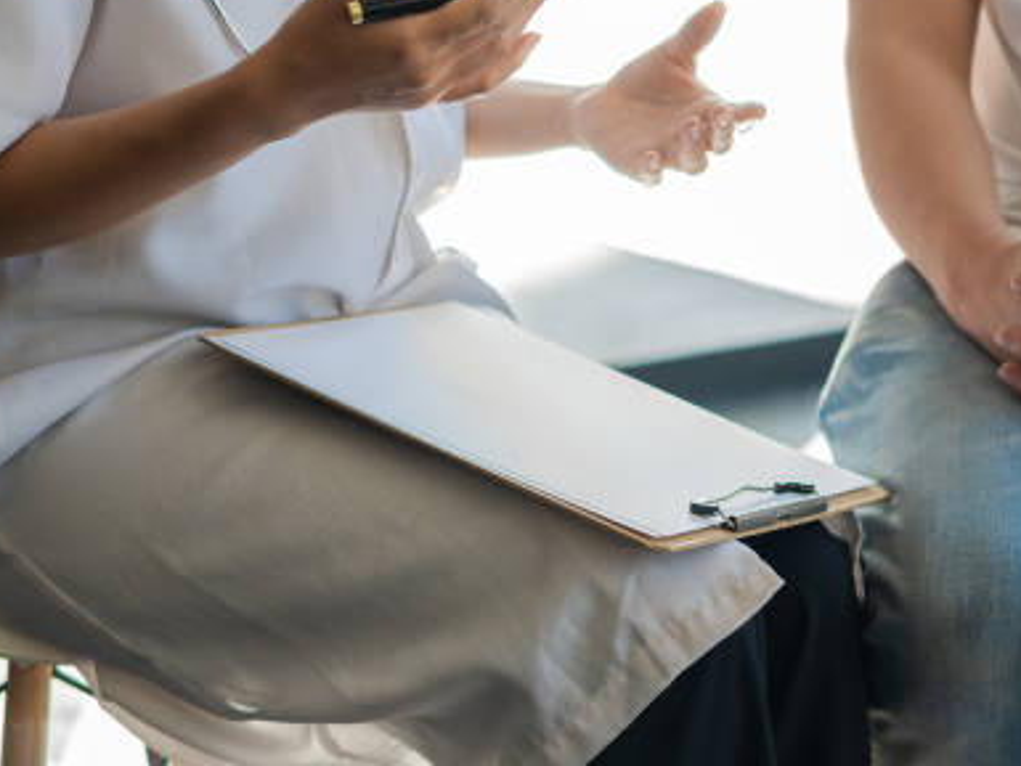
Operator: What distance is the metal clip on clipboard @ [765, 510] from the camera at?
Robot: 115.0 cm
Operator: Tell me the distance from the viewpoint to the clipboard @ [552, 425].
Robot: 122.2 cm
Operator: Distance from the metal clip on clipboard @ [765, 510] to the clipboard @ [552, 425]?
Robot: 13.1 cm
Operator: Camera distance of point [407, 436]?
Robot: 117.3 cm
